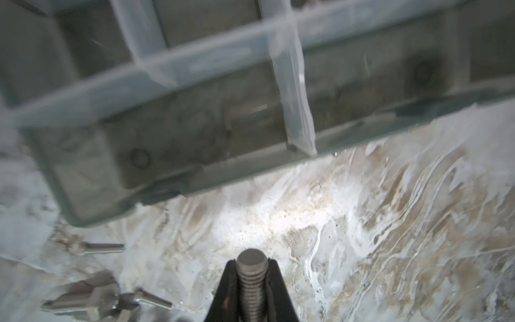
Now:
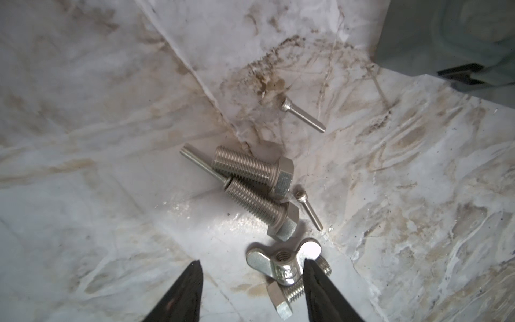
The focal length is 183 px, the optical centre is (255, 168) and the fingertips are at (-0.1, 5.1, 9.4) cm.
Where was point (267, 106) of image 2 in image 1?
[77, 254]
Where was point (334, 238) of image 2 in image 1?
[190, 306]
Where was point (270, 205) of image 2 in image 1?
[110, 318]
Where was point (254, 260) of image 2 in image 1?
out of view
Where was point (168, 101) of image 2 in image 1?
[18, 284]
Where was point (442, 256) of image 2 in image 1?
[299, 277]
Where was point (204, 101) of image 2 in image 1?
[38, 272]
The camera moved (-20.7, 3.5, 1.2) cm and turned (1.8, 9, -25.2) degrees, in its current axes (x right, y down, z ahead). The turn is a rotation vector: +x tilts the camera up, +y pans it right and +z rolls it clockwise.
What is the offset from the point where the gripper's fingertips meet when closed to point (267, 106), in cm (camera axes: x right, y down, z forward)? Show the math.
Match in image 1: (77, 254)
Lens distortion: small
With the camera's turn undone = (77, 254) rotated by (-1.8, -9, 25.2) degrees = (-19, 170)
Parallax in x = -19 - 267 = -286 px
Pixels from centre = -19 - 255 = -274 px
Depth = (focal length * move right - pixels from centre * move ahead) / parallax = (183 * (-20.7) - (-274) * 1.2) / (-286) = (-3788.1 - (-328.8)) / (-286) = -3459.3 / (-286) = 12.1 cm
Right of the camera ~ 0.8 cm
Down from the camera ~ -3.8 cm
Offset = (right, down, depth) - fingertips = (0.8, -3.8, 12.1) - (-0.1, 5.1, 9.4) = (0.9, -8.9, 2.7) cm
Between the fingers? no
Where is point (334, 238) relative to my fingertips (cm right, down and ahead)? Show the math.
Match in image 1: (190, 306)
Lens distortion: small
With the camera's turn undone = (190, 306) rotated by (-1.8, -9, 25.2) degrees = (91, 277)
Parallax in x = 91 - 334 = -243 px
Pixels from centre = 91 - 255 = -164 px
Depth = (focal length * move right - pixels from centre * move ahead) / parallax = (183 * (-20.7) - (-164) * 1.2) / (-243) = (-3788.1 - (-196.8)) / (-243) = -3591.3 / (-243) = 14.8 cm
Right of the camera ~ 6.5 cm
Down from the camera ~ 5.3 cm
Offset = (right, down, depth) - fingertips = (6.5, 5.3, 14.8) - (-0.1, 5.1, 9.4) = (6.6, 0.2, 5.4) cm
Between the fingers? no
